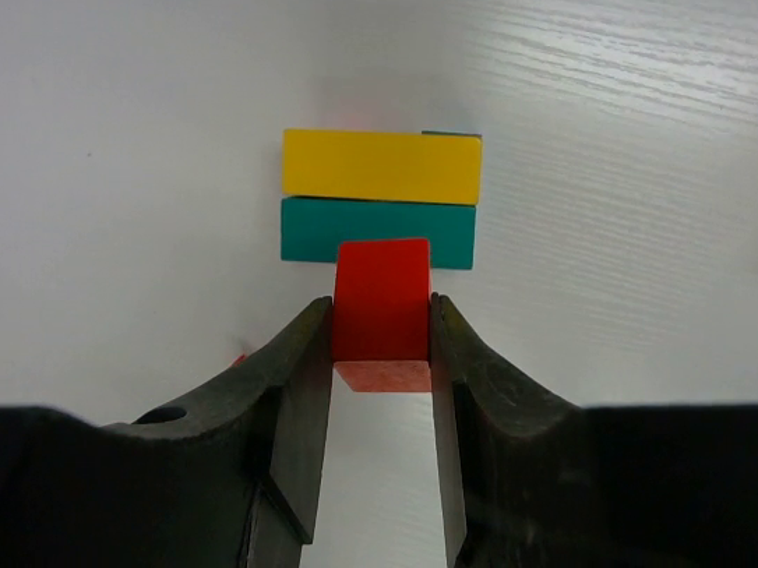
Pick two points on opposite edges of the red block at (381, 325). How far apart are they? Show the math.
Real size ≈ 4.4 cm
Edges: (381, 240), (381, 390)
Size in the image = 390 − 240 = 150 px
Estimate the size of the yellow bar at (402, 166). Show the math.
Real size ≈ 7.4 cm
Edges: (284, 160), (479, 171)
Size in the image = √((479 − 284)² + (171 − 160)²) = 195 px
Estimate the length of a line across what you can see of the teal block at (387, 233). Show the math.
Real size ≈ 7.4 cm
Edges: (281, 228), (474, 238)
Size in the image = √((474 − 281)² + (238 − 228)²) = 193 px
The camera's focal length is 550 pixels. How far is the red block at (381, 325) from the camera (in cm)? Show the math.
Depth = focal length × real size ÷ size in the image = 550 × 4.4 ÷ 150 = 16.1 cm
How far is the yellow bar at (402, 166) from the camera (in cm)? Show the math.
Depth = focal length × real size ÷ size in the image = 550 × 7.4 ÷ 195 = 20.9 cm
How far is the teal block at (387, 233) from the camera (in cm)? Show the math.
Depth = focal length × real size ÷ size in the image = 550 × 7.4 ÷ 193 = 21.1 cm
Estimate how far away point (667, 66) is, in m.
0.238
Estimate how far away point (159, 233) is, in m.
0.272
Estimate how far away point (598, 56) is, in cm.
24.0
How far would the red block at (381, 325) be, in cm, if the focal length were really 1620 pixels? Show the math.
Depth = focal length × real size ÷ size in the image = 1620 × 4.4 ÷ 150 = 47.5 cm
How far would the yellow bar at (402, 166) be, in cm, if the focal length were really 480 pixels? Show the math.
Depth = focal length × real size ÷ size in the image = 480 × 7.4 ÷ 195 = 18.2 cm
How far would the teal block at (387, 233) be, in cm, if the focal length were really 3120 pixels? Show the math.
Depth = focal length × real size ÷ size in the image = 3120 × 7.4 ÷ 193 = 119.6 cm
